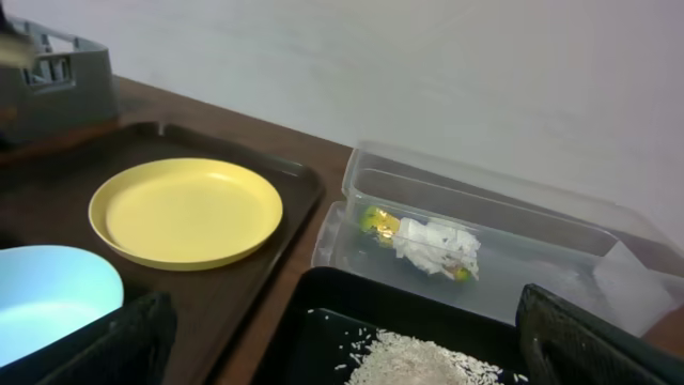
Going 61 cm along the direction the fingers point: short of the pale yellow plate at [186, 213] still?

No.

For alignment with the pale yellow plate, what lateral step should the arm take?

16.5 cm to the left.

